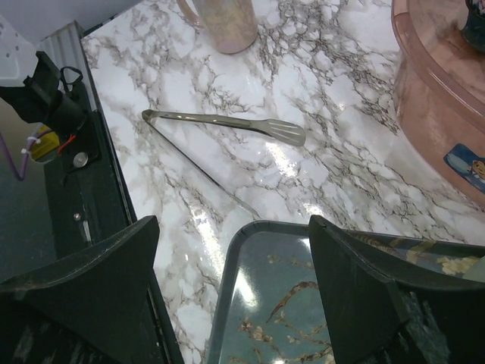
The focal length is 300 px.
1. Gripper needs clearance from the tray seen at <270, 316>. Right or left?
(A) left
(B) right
(A) left
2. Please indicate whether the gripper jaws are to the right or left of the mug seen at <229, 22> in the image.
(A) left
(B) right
(B) right
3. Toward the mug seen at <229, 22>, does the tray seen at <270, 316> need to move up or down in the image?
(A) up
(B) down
(A) up
